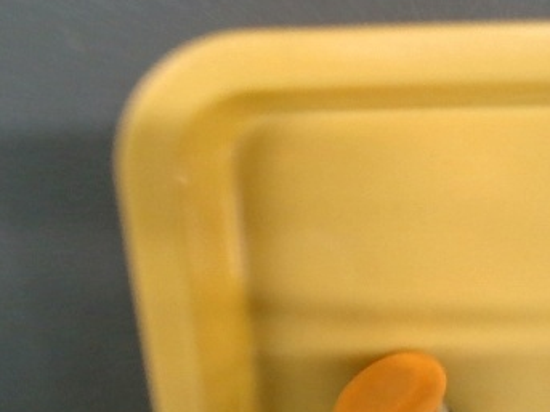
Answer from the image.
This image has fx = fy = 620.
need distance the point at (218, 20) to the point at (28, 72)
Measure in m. 0.063
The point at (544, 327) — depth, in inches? 7.8
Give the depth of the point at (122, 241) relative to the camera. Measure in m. 0.215
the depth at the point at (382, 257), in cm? 20.0
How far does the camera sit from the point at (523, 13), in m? 0.175
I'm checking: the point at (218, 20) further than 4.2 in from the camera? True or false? True
